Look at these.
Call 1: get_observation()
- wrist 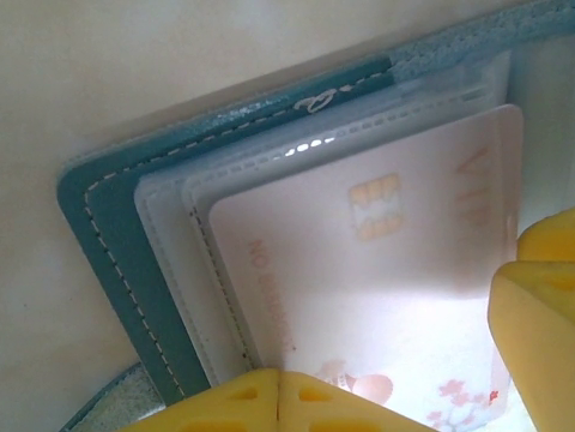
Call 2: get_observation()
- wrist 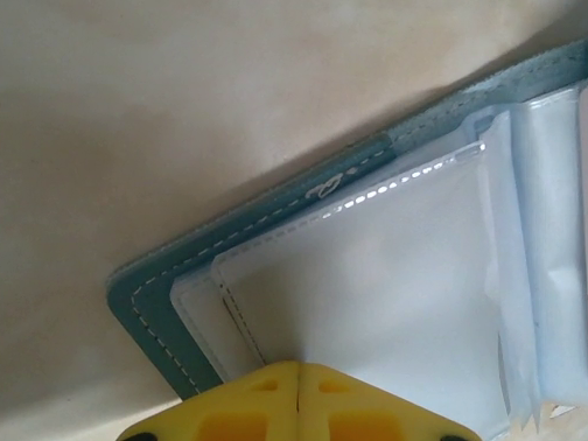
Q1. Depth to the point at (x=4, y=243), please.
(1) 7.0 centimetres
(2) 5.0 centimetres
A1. (1) 7.0 centimetres

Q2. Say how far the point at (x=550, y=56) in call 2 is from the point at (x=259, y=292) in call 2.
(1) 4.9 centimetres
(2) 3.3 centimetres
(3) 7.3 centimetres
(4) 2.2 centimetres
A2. (3) 7.3 centimetres

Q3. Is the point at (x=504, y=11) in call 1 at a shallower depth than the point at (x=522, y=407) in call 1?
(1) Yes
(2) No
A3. (1) Yes

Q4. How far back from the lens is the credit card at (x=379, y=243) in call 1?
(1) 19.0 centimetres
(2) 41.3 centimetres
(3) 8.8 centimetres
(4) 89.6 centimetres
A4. (3) 8.8 centimetres

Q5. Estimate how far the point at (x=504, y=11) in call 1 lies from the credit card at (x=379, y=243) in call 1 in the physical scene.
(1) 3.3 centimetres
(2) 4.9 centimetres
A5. (2) 4.9 centimetres

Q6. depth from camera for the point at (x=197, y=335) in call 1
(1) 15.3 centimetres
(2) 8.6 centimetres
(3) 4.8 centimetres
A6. (2) 8.6 centimetres

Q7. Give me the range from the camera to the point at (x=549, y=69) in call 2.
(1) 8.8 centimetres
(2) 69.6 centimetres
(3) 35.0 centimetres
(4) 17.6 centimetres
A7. (1) 8.8 centimetres

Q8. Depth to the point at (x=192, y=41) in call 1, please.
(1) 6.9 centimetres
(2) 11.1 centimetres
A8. (1) 6.9 centimetres

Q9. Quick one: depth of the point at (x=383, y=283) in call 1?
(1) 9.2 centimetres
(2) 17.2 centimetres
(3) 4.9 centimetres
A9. (1) 9.2 centimetres

